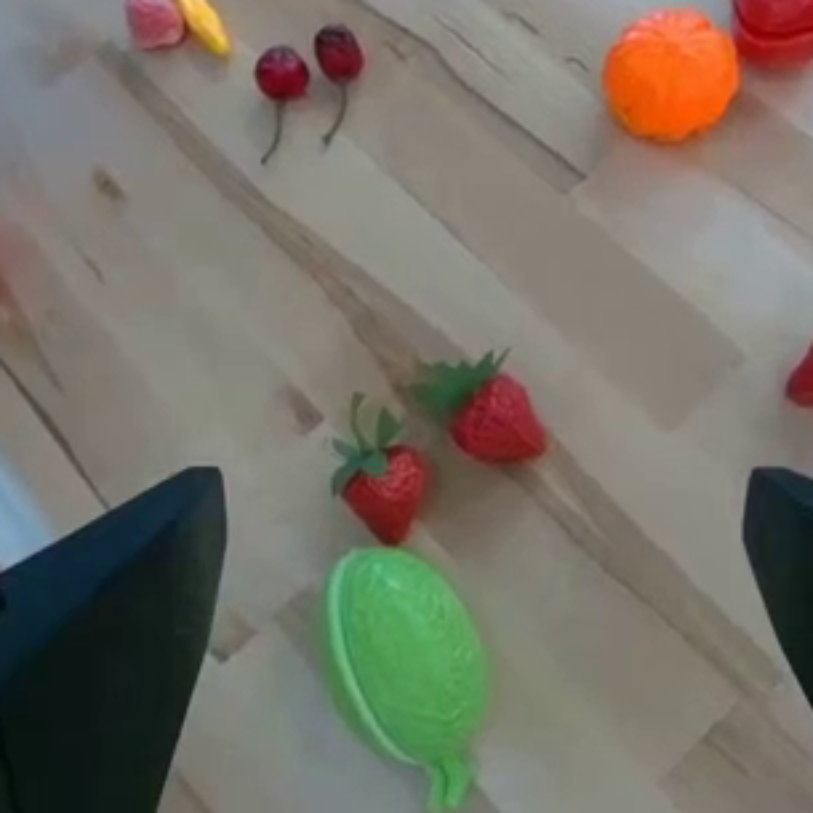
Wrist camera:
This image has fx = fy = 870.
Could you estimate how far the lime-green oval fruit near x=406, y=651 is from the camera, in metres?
It's roughly 0.267 m from the lens.

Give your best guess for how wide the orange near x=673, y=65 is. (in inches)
Somewhere near 2.0 in.

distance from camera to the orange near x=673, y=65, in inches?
About 13.0 in.

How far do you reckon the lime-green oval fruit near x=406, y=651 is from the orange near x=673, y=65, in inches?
The distance is about 9.2 in.

